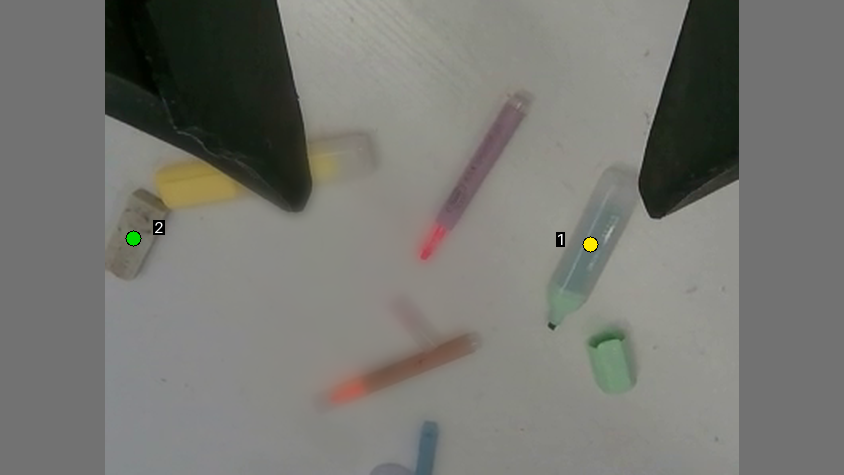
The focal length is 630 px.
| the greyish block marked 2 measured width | 22 mm |
